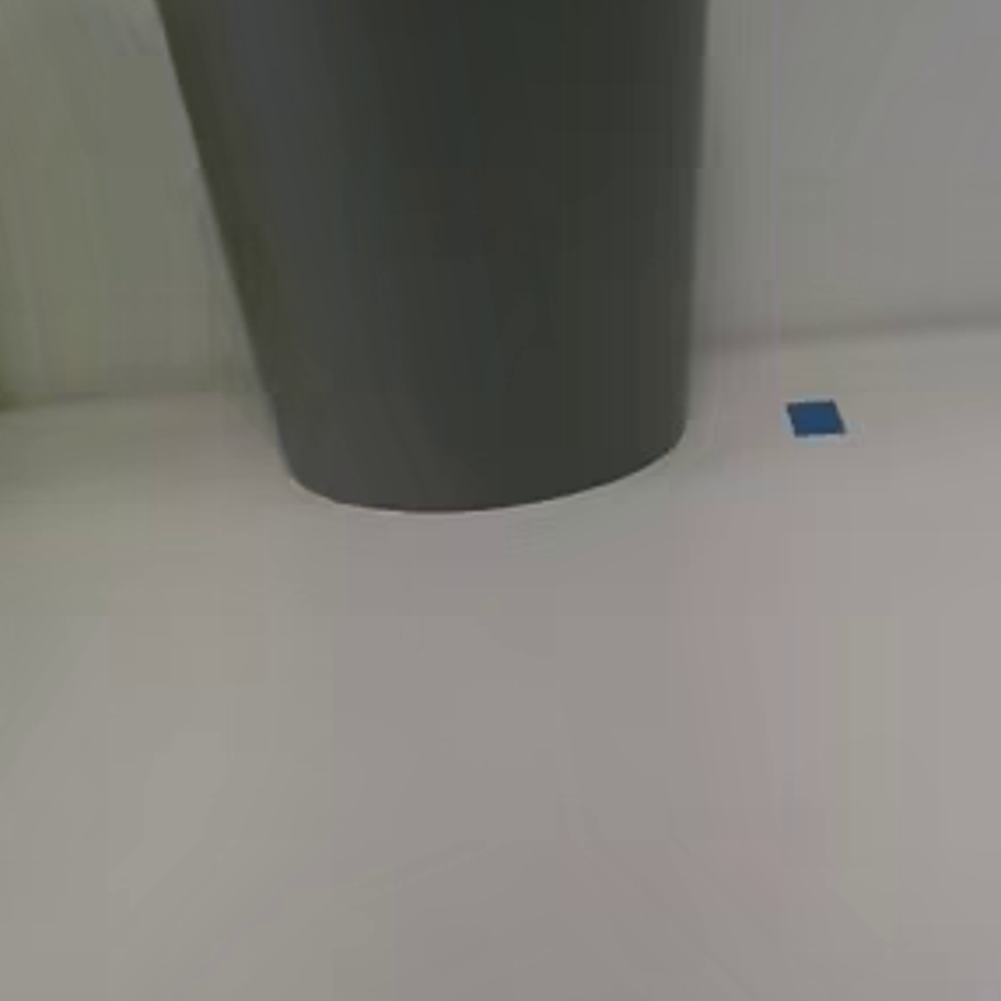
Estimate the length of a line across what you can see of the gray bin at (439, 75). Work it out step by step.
Actual span ≈ 16.7 cm
Opposite edges: (196, 135), (698, 101)
Span in pixels = sqrt((698 - 196)^2 + (135 - 101)^2) = 503 px
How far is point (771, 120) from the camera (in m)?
0.582
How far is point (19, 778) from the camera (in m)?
0.344
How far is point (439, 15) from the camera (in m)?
0.398
